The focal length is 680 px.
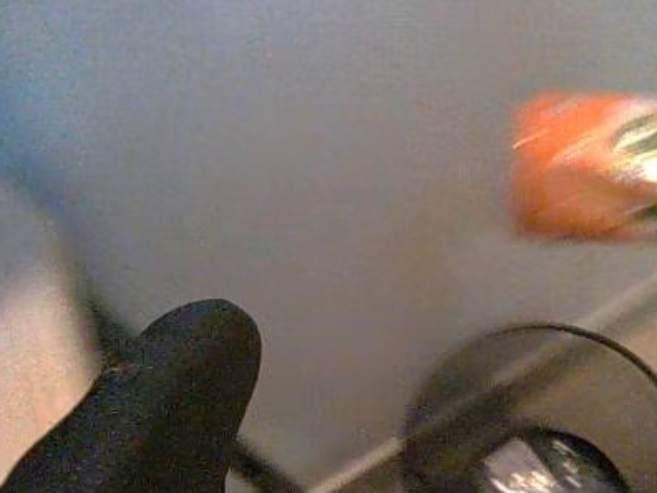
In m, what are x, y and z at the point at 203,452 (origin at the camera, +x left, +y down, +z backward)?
(0.015, 0.025, -0.083)

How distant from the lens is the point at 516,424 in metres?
0.82

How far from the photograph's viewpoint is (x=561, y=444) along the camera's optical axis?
78.2 cm

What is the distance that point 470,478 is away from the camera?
2.614ft

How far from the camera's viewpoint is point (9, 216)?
0.855 ft

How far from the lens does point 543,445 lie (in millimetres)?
787

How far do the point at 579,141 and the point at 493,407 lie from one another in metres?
0.63

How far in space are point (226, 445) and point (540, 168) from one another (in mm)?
176

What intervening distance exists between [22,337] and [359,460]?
0.59m

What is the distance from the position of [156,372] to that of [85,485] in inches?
0.69

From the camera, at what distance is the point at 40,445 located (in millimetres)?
69

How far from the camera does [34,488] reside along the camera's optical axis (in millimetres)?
64

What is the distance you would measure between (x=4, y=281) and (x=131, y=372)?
18.2 centimetres

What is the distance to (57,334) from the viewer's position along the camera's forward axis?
22.1 cm

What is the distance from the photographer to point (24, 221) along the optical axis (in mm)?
257

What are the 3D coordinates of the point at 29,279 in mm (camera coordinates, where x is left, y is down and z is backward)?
(98, 12, -238)

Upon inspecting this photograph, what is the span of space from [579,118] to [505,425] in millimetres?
655

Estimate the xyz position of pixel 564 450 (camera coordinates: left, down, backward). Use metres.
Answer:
(-0.280, 0.243, -0.777)
